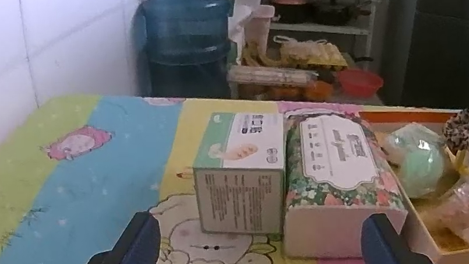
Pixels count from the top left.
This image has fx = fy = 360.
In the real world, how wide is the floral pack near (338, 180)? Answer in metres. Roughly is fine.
0.08 m wide.
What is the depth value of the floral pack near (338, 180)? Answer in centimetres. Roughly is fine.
Approximately 25 cm.
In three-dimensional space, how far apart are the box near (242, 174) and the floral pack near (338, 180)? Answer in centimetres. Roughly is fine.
It's about 7 cm.
